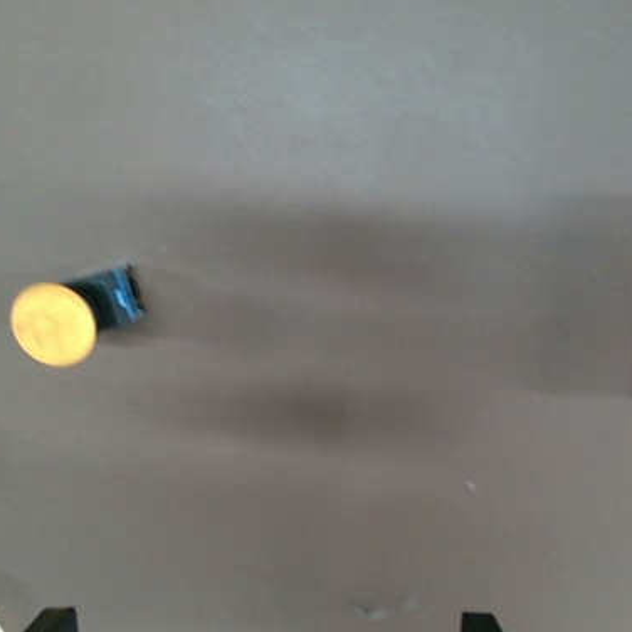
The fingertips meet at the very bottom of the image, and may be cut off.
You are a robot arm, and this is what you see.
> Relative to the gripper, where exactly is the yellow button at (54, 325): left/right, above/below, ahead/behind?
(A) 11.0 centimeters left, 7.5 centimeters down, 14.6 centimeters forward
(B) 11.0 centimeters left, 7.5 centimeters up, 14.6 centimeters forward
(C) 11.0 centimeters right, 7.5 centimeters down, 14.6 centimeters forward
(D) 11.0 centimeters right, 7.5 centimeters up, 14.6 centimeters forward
(B) 11.0 centimeters left, 7.5 centimeters up, 14.6 centimeters forward
